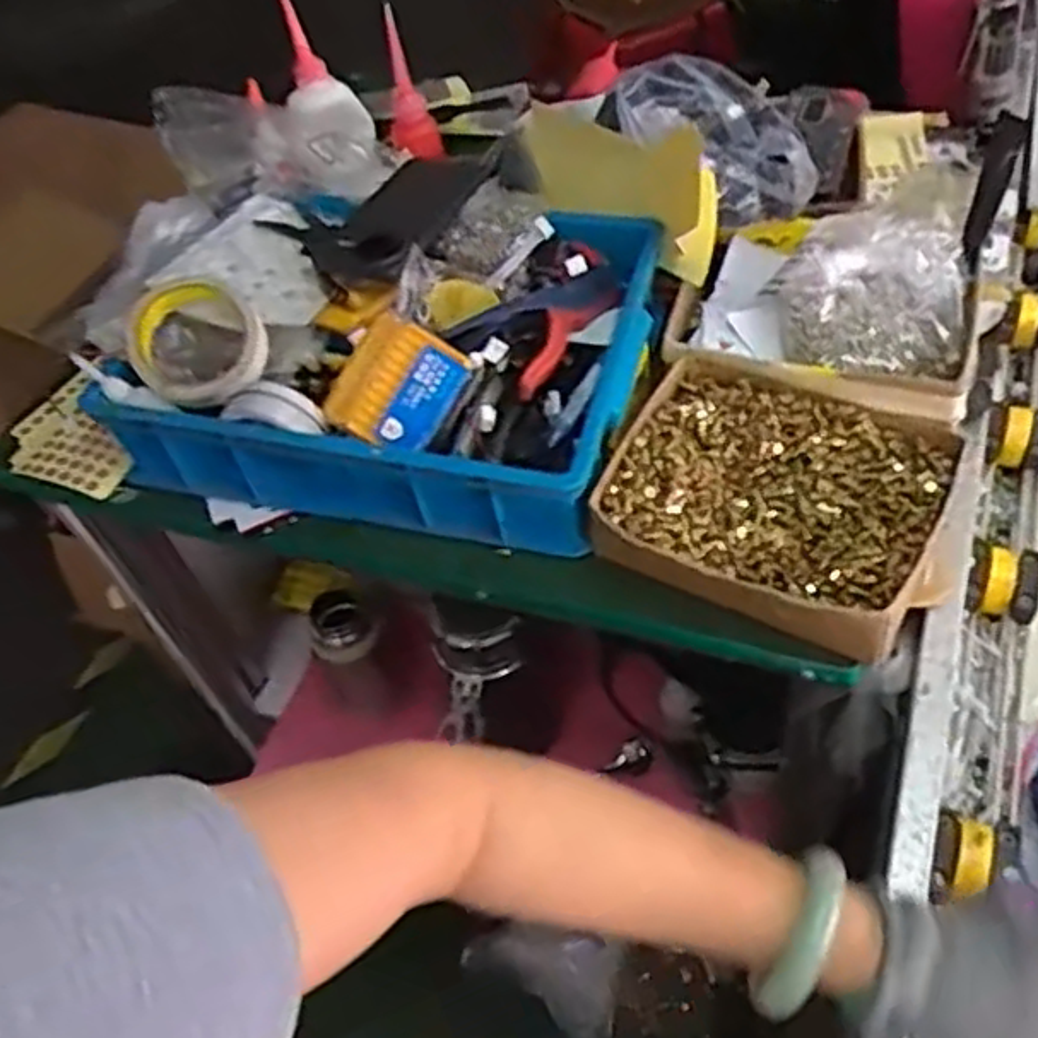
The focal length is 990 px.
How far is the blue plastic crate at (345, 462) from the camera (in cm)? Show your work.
Opposite edges: (82, 396), (593, 481)
True size ≈ 40.4 cm
Size in the image = √((593 − 82)² + (481 − 396)²) = 518 px
Distance from the camera = focal length × true size / size in the image = 990 × 40.4 / 518 = 77.2 cm
